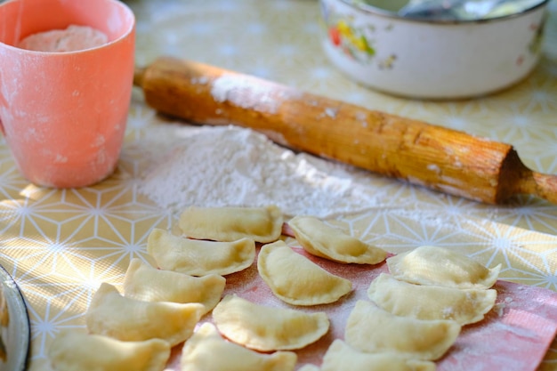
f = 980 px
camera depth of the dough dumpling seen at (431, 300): 0.542 m.
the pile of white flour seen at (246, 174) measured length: 0.161 m.
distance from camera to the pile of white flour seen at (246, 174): 0.651 m.
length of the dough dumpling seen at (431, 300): 0.069 m.
